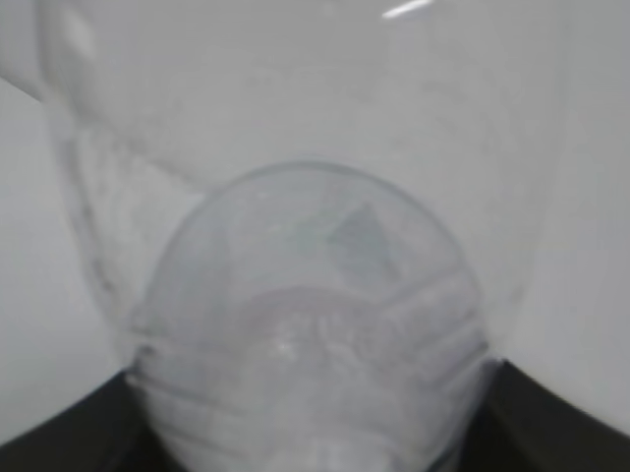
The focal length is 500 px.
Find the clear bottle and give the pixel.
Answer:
(305, 326)

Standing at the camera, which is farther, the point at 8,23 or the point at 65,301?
the point at 8,23

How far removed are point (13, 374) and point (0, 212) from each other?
211 millimetres

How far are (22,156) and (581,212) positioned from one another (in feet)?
1.916

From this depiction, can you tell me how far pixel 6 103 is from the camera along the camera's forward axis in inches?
27.16

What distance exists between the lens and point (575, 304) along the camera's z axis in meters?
0.384

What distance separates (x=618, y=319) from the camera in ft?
1.214

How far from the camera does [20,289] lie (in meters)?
0.424

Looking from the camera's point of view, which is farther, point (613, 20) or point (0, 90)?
point (0, 90)

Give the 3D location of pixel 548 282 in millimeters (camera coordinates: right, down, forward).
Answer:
(180, 36, 389)

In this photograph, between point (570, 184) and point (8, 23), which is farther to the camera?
point (8, 23)

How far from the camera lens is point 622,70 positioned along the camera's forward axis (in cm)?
30.4

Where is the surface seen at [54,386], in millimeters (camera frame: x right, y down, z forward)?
(-182, 104, 357)

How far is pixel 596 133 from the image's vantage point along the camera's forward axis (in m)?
0.327

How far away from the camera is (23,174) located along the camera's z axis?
0.559m

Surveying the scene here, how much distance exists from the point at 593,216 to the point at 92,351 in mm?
380

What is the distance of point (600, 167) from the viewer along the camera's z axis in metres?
0.333

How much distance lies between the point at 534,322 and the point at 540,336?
0.040 feet
